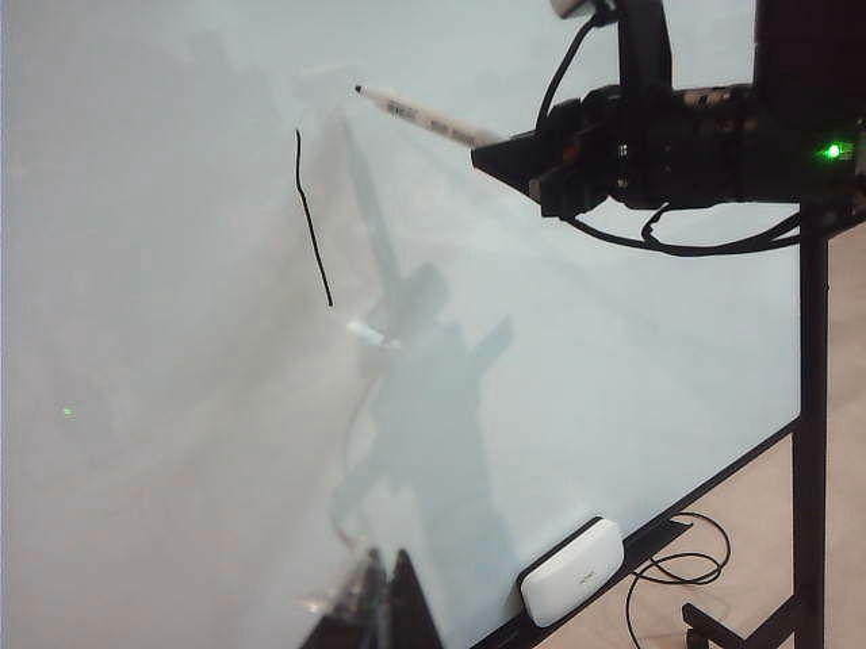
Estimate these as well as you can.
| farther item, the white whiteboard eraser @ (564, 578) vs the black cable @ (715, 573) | the black cable |
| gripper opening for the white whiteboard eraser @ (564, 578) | 63 mm |
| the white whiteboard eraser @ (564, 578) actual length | 130 mm |
